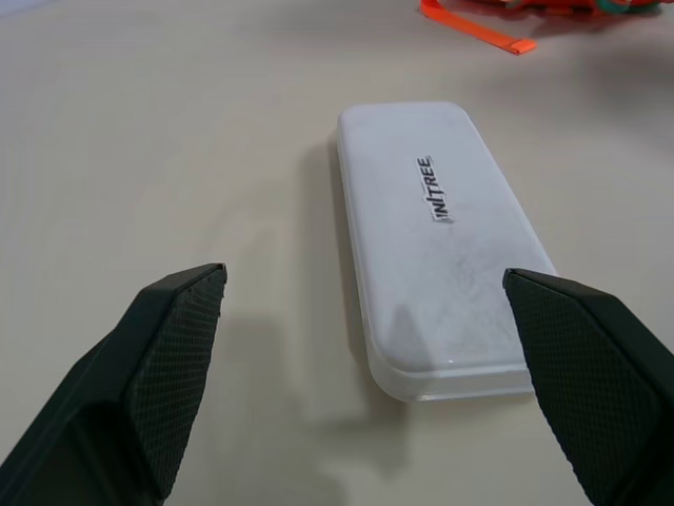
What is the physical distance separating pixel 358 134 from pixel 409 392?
136mm

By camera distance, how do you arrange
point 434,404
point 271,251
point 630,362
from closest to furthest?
point 630,362 < point 434,404 < point 271,251

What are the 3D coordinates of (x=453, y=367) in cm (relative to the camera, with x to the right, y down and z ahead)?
(3.6, 3.5, 12.8)

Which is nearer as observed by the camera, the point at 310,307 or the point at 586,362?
the point at 586,362

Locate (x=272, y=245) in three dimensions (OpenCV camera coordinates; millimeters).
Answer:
(-32, -5, 207)

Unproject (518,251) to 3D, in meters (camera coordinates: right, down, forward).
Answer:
(0.068, -0.001, 0.154)

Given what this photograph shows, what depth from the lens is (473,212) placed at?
0.170 meters

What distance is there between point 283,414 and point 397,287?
61 millimetres

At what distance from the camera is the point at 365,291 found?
0.499 feet

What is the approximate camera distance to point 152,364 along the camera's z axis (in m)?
0.063

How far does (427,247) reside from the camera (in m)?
0.158

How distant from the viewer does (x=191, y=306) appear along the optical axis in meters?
0.079

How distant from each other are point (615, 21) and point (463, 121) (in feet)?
0.963

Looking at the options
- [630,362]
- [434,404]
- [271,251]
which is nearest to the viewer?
[630,362]

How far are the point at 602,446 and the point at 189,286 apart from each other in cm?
7.8

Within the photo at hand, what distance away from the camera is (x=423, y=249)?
15.8 centimetres

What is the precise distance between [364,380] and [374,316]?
0.029m

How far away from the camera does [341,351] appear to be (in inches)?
6.47

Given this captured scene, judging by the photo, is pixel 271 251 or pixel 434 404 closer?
pixel 434 404

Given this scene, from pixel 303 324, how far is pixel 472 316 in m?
0.070

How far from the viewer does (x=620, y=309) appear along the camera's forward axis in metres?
0.071

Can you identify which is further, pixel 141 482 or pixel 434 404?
pixel 434 404

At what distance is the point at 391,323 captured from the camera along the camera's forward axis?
0.139 metres
